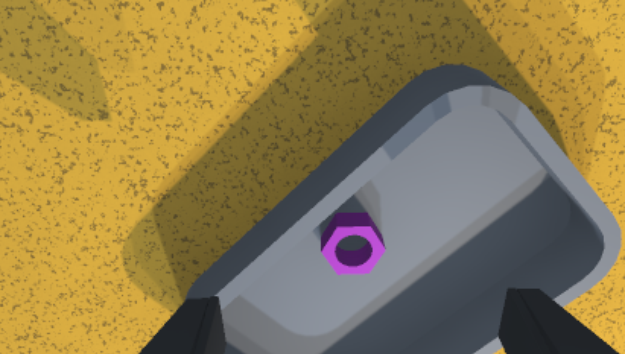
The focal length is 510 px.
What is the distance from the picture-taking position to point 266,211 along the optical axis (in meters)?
0.18

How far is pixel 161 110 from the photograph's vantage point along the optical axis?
0.16m

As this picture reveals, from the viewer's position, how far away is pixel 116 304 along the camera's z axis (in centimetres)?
19.6

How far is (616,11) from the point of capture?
152 millimetres

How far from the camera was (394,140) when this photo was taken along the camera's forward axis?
140 millimetres

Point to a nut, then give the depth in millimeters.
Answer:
(352, 257), 178 millimeters

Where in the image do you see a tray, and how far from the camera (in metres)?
[431,275], 0.187 metres
